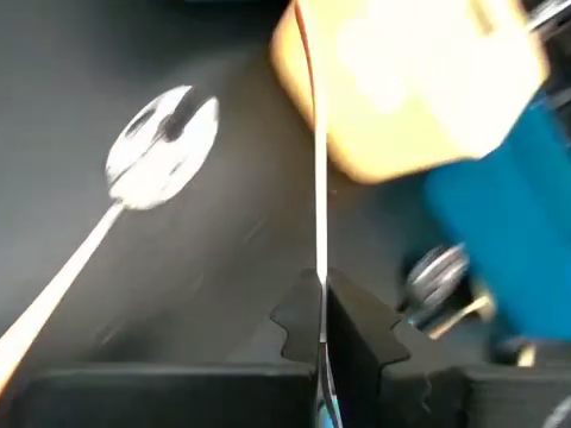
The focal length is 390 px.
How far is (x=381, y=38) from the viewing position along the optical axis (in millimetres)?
182

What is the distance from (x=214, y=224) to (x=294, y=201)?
0.178 feet

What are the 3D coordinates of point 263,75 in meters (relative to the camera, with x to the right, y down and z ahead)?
(-0.014, -0.086, 0.239)

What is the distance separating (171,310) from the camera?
0.533 feet

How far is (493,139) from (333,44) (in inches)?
3.84

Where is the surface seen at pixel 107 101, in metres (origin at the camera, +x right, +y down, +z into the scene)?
(-0.081, -0.051, 0.174)

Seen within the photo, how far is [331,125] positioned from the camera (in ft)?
0.761

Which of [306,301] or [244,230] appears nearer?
[306,301]

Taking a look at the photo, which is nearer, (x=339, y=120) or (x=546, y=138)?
(x=339, y=120)

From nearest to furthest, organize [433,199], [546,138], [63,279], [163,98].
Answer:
[63,279] < [163,98] < [433,199] < [546,138]

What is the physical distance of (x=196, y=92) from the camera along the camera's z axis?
0.675 feet

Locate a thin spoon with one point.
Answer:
(318, 178)

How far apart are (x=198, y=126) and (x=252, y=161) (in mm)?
34

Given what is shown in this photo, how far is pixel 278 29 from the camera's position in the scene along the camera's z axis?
233 mm

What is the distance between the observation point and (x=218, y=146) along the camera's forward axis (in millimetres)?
203

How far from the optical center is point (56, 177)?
5.98 inches

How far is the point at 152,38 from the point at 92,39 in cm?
3.1

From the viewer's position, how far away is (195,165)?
19.1 centimetres
